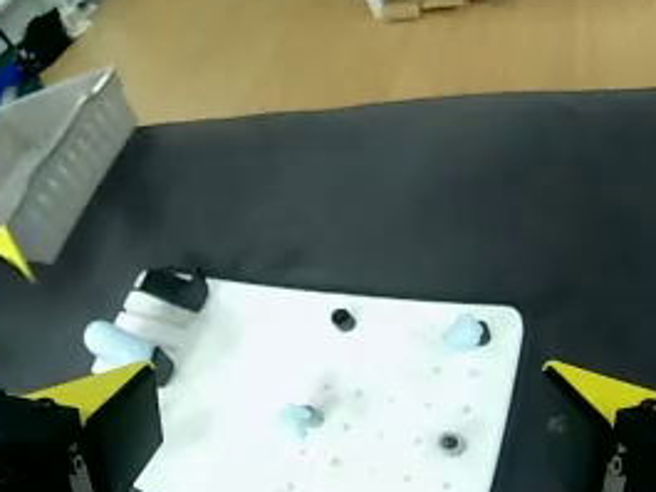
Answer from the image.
1. What distance is pixel (x=444, y=399) from the camera at?
[a] 25.9 centimetres
[b] 46.0 centimetres
[a] 25.9 centimetres
2. Find the distance between pixel (x=276, y=186) and pixel (x=476, y=310).
[a] 3.7 centimetres
[b] 6.5 centimetres
[c] 11.5 centimetres
[d] 20.5 centimetres
[d] 20.5 centimetres
3. From where this photo was taken, how far away is pixel (x=526, y=28)?
[a] 156.2 centimetres
[b] 100.3 centimetres
[c] 64.4 centimetres
[a] 156.2 centimetres
4. Depth reading at pixel (x=573, y=248)?
[a] 13.8 centimetres
[b] 27.7 centimetres
[b] 27.7 centimetres
